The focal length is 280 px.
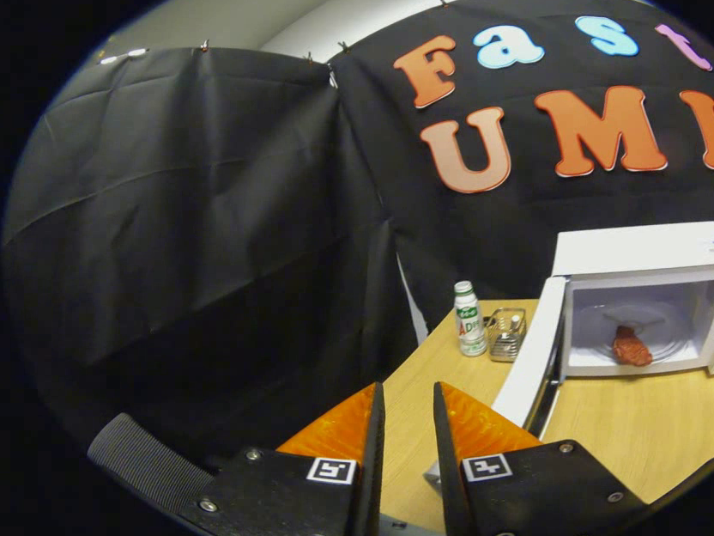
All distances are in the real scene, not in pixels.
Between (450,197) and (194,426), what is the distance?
1.167 metres

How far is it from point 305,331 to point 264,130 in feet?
2.422

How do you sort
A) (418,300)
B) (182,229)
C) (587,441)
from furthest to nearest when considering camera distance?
(418,300) > (182,229) > (587,441)

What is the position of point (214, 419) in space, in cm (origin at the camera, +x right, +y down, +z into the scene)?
(-42.4, 47.3, 60.2)

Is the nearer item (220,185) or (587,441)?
(587,441)

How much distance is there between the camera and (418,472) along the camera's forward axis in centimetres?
30.6

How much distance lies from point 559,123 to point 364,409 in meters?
0.881

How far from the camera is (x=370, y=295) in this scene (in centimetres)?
104.6

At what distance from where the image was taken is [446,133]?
815 millimetres

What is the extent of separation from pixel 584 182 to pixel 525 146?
215 mm

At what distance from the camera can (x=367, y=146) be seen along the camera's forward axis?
102.7 cm

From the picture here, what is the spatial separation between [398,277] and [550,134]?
0.828 meters

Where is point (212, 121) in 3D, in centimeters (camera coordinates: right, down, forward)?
(-45.4, -48.8, 64.7)

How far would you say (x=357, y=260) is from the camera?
1013 mm

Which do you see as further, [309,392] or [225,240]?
[309,392]

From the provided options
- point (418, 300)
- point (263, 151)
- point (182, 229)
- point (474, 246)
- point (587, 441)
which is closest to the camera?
point (587, 441)

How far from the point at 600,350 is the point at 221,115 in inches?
45.22

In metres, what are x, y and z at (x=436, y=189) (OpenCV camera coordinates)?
(0.276, -0.325, 0.942)

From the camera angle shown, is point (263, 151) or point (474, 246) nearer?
point (263, 151)

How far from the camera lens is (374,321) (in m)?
1.044

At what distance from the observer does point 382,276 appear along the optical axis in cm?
108.0

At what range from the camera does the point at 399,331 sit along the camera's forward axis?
112.2 cm

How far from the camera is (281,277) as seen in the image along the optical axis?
2.632ft
